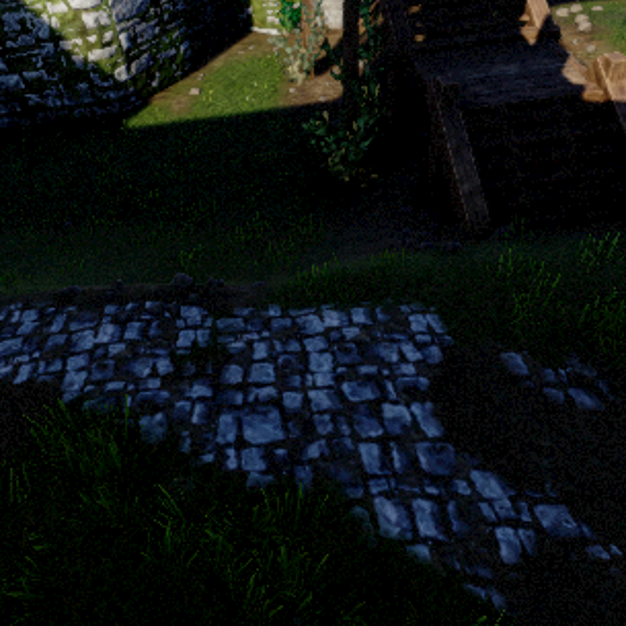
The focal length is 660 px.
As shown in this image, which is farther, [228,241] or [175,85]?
[175,85]

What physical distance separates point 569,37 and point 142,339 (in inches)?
578

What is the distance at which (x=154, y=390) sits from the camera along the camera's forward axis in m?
6.99

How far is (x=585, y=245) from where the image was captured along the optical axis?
34.8ft

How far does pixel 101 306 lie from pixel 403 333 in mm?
3832

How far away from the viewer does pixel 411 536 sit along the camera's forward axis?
19.7ft

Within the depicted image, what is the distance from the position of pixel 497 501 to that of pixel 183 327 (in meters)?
3.86

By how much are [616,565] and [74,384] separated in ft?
17.8

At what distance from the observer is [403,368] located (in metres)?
7.53

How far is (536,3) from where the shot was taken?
14.7 meters

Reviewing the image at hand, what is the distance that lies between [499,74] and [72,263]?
9.22 m

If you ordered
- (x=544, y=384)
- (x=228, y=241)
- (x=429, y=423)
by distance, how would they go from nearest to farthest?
1. (x=429, y=423)
2. (x=544, y=384)
3. (x=228, y=241)

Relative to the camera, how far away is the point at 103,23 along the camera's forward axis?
16504 millimetres

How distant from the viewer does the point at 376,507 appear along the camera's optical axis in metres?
6.14

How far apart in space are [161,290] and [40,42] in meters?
11.8

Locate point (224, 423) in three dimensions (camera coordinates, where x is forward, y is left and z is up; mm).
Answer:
(6656, 925, -1091)

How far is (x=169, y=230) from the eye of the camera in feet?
44.7

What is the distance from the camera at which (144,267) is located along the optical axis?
451 inches

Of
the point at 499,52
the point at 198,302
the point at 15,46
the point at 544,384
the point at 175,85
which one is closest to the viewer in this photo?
the point at 544,384

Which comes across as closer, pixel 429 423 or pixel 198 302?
pixel 429 423

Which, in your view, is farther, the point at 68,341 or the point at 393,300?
the point at 393,300

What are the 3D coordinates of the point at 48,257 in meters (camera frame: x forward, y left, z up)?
(12.49, 5.34, 1.11)

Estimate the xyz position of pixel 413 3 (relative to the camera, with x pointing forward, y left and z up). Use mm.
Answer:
(14709, -2199, 7021)
